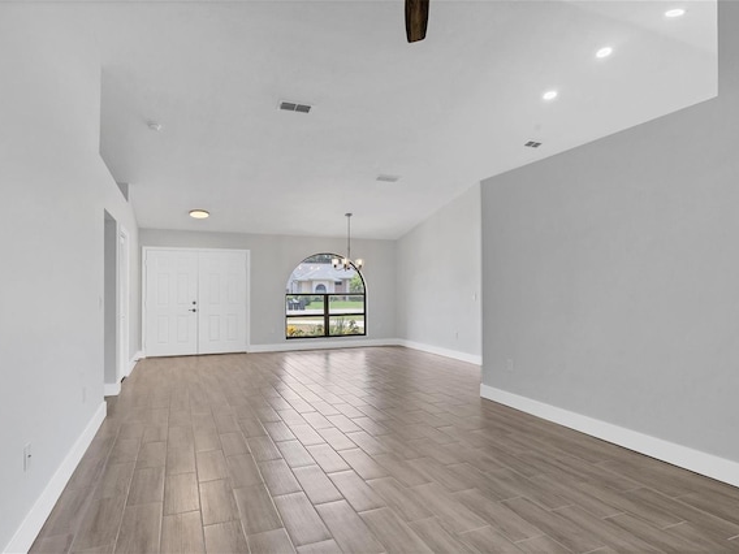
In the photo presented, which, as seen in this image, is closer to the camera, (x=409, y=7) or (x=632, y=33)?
(x=409, y=7)

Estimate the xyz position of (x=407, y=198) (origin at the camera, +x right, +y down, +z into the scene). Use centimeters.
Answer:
(67, -136, 808)

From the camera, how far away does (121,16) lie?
11.4ft

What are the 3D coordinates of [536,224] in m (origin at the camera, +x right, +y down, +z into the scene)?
(1.62, -0.51, 4.51)

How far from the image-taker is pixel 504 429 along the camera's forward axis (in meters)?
3.98

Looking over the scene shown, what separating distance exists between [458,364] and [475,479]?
4741 mm

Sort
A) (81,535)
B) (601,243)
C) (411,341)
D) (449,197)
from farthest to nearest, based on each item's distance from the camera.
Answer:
(411,341) → (449,197) → (601,243) → (81,535)

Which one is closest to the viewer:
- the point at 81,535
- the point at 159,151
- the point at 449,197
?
the point at 81,535

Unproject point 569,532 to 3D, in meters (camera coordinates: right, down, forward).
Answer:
(0.97, 1.24, 2.26)

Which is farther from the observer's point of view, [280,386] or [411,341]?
[411,341]

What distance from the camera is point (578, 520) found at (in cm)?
238

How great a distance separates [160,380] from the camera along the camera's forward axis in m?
6.37

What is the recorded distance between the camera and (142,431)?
401 cm

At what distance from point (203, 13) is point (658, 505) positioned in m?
4.36

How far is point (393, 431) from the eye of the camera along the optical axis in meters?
3.95

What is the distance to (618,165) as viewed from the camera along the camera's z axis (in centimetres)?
369

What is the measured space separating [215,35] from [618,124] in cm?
446

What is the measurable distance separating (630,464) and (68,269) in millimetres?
3971

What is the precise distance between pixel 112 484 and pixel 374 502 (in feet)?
5.35

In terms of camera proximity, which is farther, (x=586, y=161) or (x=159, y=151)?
(x=159, y=151)

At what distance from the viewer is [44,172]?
2547 millimetres

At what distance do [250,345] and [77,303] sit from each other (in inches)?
239

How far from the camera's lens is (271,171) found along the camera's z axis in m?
6.64
